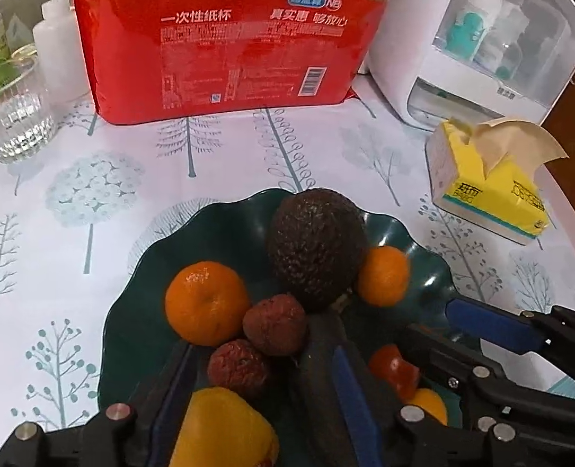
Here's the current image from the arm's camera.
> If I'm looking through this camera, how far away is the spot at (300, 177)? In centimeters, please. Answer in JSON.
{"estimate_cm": 28.1}
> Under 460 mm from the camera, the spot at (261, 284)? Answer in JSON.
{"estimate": true}
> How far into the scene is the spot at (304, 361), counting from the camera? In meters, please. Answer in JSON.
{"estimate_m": 0.153}
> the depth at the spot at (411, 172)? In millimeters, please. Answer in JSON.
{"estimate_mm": 323}
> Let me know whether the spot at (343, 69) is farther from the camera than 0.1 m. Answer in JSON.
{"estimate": true}
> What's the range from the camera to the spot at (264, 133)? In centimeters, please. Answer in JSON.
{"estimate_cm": 30.9}
